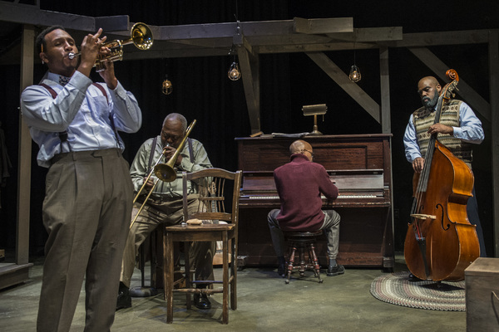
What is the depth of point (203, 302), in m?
3.896
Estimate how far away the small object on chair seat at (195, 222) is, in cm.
358.8
